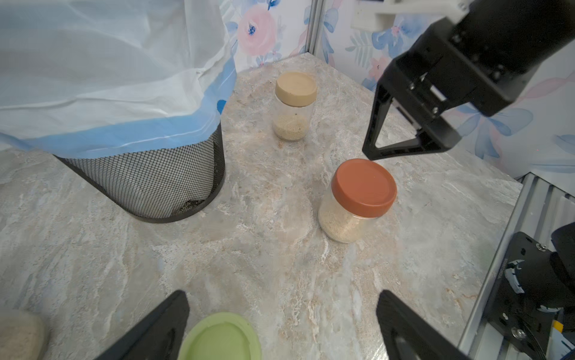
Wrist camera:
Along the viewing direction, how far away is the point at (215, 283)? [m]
Depth: 0.287 metres.
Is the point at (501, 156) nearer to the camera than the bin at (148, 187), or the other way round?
The bin at (148, 187) is nearer.
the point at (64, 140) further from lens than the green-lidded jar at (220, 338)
no
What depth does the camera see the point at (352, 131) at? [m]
Roughly 0.493 metres.
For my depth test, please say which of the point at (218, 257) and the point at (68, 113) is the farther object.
The more distant is the point at (218, 257).
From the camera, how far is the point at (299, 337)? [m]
Estimated at 0.260 metres.
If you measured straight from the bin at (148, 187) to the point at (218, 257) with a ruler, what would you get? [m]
roughly 0.134 metres
